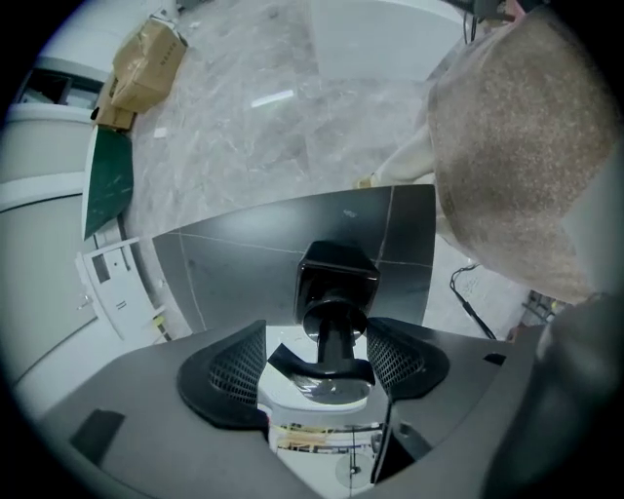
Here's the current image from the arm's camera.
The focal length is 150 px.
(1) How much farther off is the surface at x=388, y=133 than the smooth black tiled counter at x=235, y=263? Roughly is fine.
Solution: 0.52 m
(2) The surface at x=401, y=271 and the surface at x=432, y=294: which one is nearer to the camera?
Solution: the surface at x=401, y=271
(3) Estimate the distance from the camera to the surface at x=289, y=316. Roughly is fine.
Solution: 0.21 m
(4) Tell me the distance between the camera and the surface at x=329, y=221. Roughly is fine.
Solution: 0.17 m
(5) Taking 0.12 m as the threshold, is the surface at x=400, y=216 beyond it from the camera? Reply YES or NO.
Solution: YES
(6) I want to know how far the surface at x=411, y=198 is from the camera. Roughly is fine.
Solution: 0.15 m
